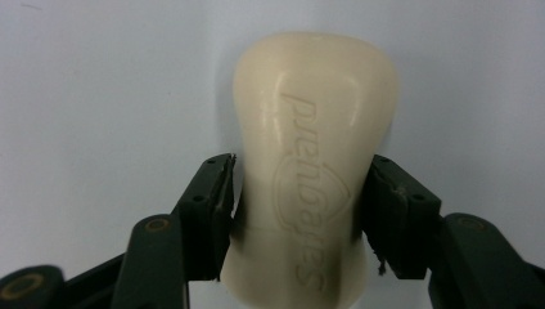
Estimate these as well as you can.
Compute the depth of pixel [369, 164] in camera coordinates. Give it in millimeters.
Pixel [369, 164] appears at a camera distance of 89 millimeters.

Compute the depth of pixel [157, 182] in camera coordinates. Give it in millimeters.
Pixel [157, 182] appears at a camera distance of 118 millimeters.

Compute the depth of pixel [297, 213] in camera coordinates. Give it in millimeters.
Pixel [297, 213] appears at a camera distance of 82 millimeters.

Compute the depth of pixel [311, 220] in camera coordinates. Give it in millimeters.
Pixel [311, 220] appears at a camera distance of 82 millimeters.

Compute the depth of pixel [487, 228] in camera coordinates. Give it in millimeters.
Pixel [487, 228] appears at a camera distance of 65 millimeters.

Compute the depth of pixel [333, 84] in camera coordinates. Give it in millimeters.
Pixel [333, 84] appears at a camera distance of 80 millimeters.

